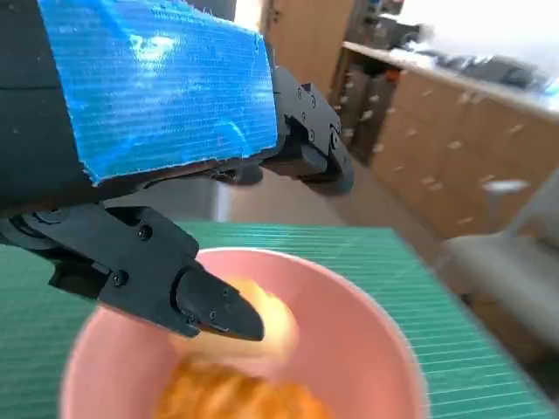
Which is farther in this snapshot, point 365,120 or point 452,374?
point 365,120

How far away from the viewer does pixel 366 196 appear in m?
2.322

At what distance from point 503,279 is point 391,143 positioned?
160.5 cm

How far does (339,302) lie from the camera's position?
26.7cm

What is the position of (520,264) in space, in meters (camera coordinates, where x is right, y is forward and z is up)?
(0.800, 1.122, -0.173)

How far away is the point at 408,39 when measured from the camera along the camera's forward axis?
2.656 m

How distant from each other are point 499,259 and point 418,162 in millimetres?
1202

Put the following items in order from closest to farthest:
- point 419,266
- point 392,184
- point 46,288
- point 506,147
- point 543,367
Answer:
point 46,288 < point 419,266 < point 543,367 < point 506,147 < point 392,184

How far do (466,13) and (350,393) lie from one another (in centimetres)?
269.1

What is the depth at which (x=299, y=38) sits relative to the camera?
332.3 cm

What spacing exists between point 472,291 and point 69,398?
4.674 ft

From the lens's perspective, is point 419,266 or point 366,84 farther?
point 366,84

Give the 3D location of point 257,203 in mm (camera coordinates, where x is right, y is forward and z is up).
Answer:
(-120, 1954, 45)

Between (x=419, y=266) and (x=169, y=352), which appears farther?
(x=419, y=266)

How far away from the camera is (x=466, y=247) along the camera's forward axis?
1.164 m

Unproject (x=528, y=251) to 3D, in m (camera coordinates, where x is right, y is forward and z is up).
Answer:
(0.894, 1.211, -0.144)

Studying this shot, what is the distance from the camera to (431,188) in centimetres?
209.2

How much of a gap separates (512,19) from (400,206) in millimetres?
1228

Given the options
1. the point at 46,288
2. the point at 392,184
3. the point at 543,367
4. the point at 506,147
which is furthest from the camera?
the point at 392,184

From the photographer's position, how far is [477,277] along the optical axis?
1.101 metres

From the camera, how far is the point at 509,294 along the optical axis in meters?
1.009

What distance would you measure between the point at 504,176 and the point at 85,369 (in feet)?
6.376

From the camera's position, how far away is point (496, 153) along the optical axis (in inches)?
67.86
